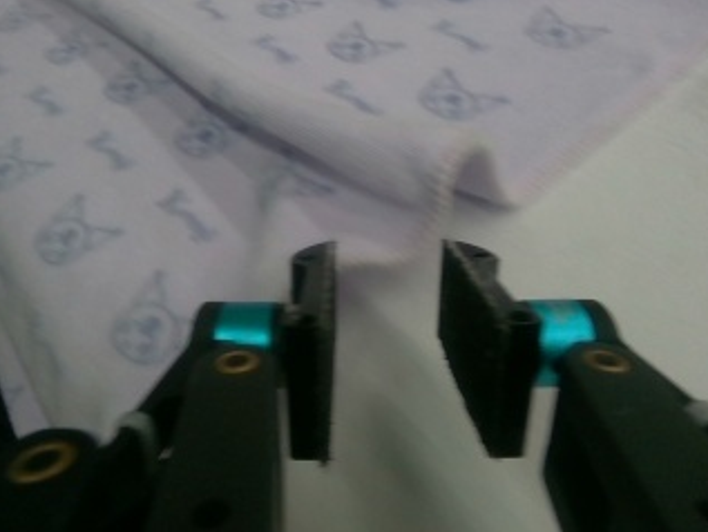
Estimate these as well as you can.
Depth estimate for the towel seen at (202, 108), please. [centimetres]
19.1 cm from the camera.
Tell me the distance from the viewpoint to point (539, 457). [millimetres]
97 mm.
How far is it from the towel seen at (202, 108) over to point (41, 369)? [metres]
Estimated: 0.111 m.
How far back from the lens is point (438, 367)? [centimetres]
12.5 cm or so.
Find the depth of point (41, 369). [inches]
About 5.5 in.
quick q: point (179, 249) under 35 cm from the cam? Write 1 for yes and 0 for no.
1
